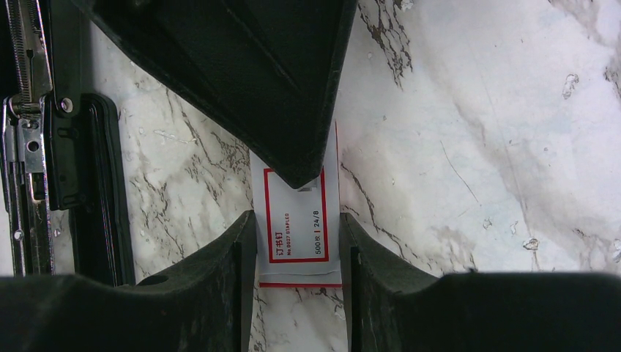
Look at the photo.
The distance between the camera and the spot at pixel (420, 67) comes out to 15.0 cm.
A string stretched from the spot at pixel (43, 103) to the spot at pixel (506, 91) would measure 19.9 cm.
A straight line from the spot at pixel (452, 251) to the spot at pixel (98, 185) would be 16.9 cm long.
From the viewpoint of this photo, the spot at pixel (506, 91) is 15.1 cm away.
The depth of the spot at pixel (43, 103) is 12.0 cm.
